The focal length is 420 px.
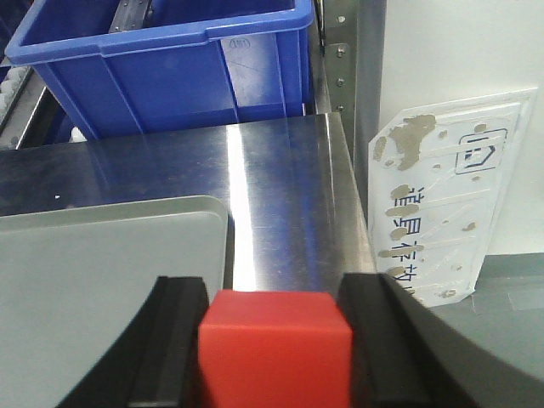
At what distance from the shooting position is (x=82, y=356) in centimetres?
35.1

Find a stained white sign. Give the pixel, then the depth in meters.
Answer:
(442,212), 0.960 meters

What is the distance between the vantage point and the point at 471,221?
99.1 centimetres

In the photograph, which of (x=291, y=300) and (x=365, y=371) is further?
(x=291, y=300)

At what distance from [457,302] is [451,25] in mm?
808

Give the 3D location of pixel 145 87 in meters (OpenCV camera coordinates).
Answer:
(-0.155, -0.126, 0.526)

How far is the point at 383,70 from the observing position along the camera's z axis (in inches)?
28.84

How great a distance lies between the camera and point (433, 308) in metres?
1.20

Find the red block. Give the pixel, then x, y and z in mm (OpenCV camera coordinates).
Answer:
(274, 351), at (1, 35, 91)

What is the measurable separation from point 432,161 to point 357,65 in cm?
30.8

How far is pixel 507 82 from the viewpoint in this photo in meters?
0.77

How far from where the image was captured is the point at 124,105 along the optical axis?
1.793ft

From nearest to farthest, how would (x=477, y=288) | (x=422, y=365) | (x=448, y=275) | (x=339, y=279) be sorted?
(x=422, y=365) → (x=339, y=279) → (x=448, y=275) → (x=477, y=288)

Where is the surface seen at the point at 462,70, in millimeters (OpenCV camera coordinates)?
(334, -207, 745)

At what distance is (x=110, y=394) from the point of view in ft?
0.23

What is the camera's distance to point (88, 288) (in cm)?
39.8

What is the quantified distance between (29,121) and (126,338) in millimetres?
650

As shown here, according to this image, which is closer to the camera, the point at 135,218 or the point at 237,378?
the point at 237,378

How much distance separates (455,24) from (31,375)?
2.395ft
